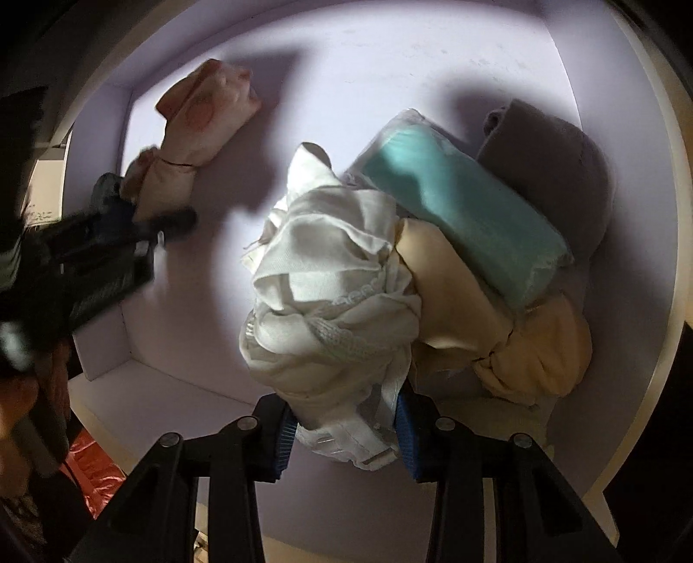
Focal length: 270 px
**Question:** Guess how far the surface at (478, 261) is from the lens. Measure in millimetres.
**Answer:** 106 millimetres

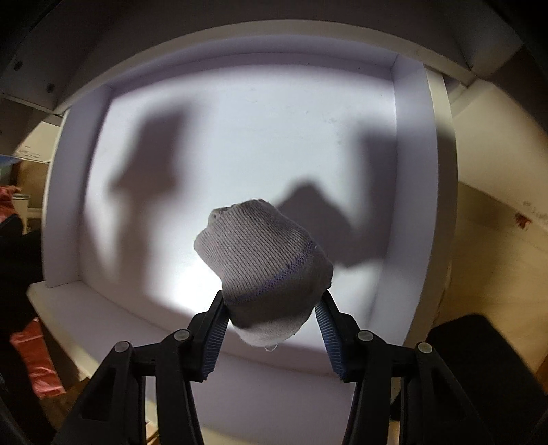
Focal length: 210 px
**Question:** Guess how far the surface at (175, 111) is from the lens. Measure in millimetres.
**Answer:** 210 millimetres

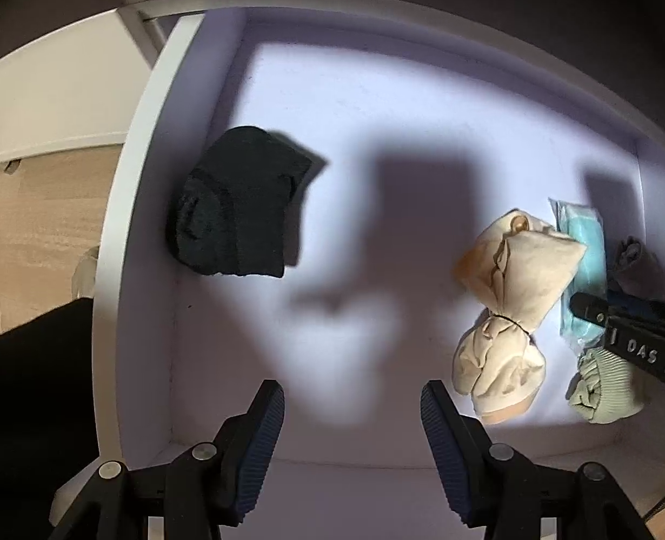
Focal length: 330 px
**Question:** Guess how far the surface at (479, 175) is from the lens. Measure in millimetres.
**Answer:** 223 millimetres

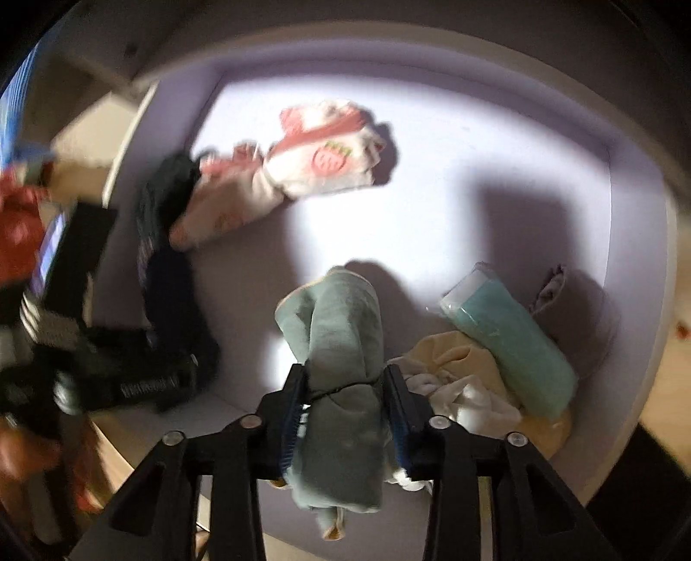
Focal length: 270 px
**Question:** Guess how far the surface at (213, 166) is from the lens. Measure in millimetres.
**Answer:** 183 millimetres

